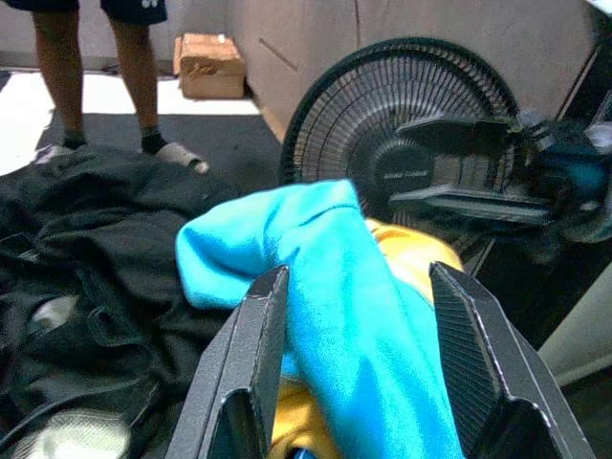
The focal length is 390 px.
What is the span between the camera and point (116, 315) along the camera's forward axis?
23.6cm

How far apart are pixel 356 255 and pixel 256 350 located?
113 mm

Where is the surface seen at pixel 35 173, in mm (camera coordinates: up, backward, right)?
(44, -298, -209)

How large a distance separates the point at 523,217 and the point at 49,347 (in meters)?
0.29

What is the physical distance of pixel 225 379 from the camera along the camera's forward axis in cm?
7.0

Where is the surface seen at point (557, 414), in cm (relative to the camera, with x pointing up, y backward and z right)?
(-3.0, -6.4, 4.1)

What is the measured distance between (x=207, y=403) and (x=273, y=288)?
33mm

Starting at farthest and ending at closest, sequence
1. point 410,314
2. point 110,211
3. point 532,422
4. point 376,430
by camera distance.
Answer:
point 110,211 → point 410,314 → point 376,430 → point 532,422

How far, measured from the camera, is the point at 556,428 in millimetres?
62

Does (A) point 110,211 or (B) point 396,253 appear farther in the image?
(A) point 110,211

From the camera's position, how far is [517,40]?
607mm

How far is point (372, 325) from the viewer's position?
0.16m

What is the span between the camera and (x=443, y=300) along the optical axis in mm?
100

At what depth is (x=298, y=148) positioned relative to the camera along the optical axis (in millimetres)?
505

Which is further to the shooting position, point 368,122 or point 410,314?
point 368,122

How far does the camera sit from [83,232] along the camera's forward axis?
9.63 inches

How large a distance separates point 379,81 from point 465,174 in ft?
0.59
